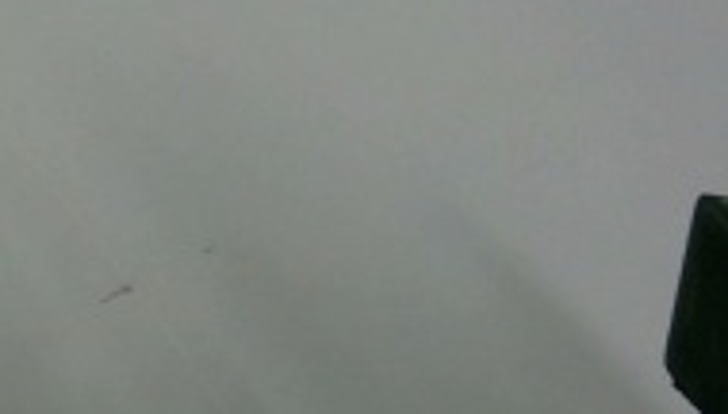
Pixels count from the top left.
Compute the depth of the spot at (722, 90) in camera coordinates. 21.2 centimeters
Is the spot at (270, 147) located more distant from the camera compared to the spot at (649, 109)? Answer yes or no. no
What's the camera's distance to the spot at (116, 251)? 15.5 centimeters
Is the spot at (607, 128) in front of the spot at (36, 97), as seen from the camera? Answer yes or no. no
